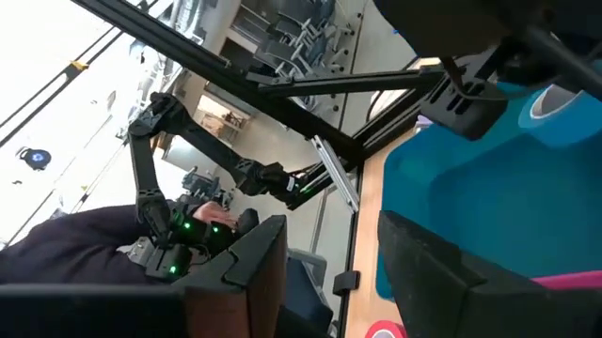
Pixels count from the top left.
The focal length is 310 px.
Prompt: Current distance from fingertips to the blue tape roll @ (561,128)? Tell me briefly.
Response: roughly 27.1 centimetres

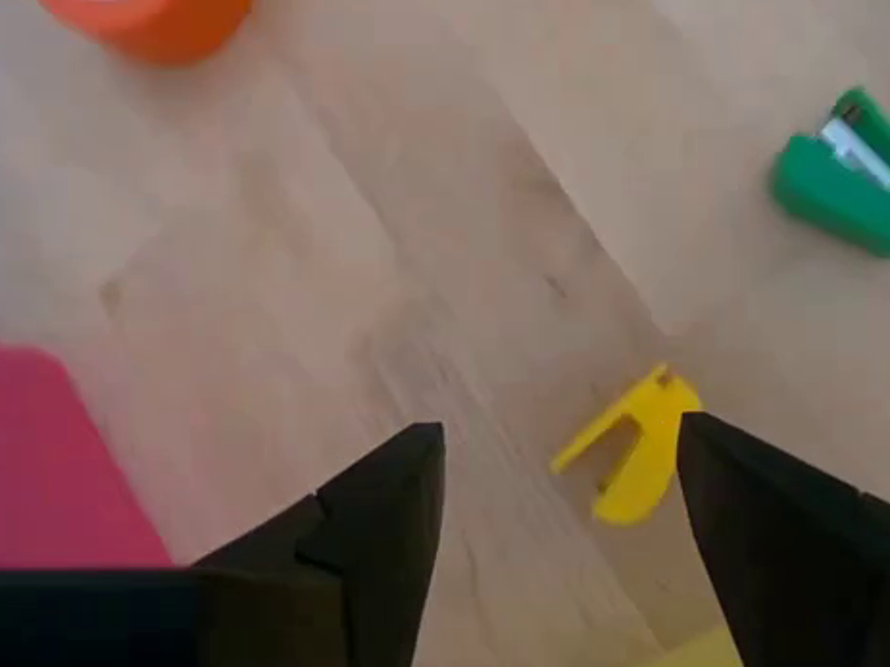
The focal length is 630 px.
Prompt: Current distance from fingertips to the orange tape @ (166,22)? Tell me briefly.
Response: roughly 16.1 centimetres

